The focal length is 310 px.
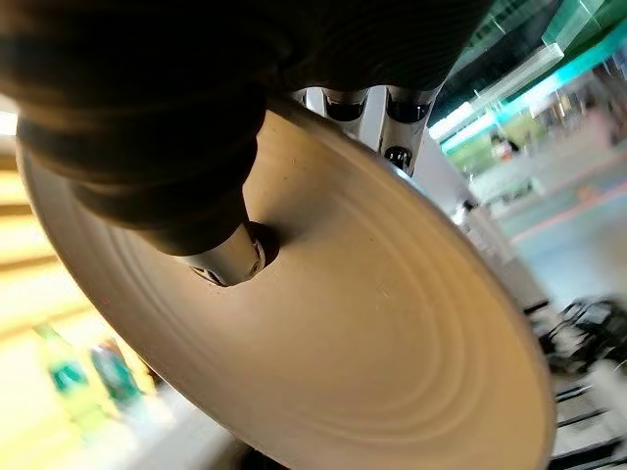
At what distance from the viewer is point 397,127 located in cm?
12.0

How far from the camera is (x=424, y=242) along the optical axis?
0.078 metres

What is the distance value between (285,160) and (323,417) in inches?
5.66

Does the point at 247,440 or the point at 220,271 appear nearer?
the point at 220,271

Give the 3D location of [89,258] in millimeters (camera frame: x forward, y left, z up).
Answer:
(160, 108, -5)

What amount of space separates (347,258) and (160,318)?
0.426ft

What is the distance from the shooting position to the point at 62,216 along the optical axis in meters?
0.143

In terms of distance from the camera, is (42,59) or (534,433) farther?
(534,433)

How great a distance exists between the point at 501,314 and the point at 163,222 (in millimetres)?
81

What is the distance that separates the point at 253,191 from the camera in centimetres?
10.8

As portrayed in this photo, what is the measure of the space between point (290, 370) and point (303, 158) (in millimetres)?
123

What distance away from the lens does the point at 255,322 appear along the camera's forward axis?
16.2 cm

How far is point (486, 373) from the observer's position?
94mm

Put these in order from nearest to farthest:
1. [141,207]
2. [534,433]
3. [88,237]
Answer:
[141,207]
[534,433]
[88,237]

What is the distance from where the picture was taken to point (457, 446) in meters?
0.121

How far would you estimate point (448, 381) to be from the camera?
0.110m

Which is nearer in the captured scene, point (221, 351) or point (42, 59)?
point (42, 59)

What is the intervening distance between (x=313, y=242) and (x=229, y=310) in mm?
76

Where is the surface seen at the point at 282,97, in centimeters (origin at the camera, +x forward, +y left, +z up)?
(6.7, 0.4, 3.3)

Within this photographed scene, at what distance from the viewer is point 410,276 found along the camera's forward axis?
3.71 inches

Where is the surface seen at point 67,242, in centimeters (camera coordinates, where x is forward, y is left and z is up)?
(15.3, 11.4, 0.4)

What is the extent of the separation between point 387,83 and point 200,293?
13.3cm

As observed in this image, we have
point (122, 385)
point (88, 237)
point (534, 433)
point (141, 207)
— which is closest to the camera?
point (141, 207)
